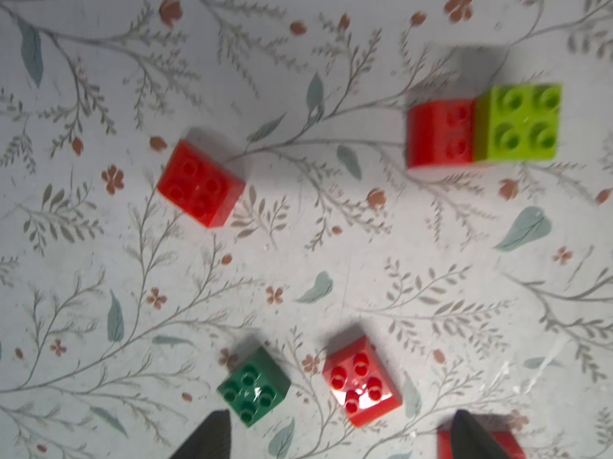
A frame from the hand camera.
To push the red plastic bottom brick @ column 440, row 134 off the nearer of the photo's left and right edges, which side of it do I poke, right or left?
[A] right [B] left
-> [B]
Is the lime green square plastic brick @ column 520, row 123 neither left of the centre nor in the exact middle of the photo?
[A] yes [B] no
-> [A]
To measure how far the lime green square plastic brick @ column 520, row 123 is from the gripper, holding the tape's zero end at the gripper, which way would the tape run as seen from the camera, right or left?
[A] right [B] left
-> [A]
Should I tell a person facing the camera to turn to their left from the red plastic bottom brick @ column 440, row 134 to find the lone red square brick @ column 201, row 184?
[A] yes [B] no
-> [B]
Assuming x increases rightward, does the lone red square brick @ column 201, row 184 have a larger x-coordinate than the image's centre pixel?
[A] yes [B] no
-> [B]
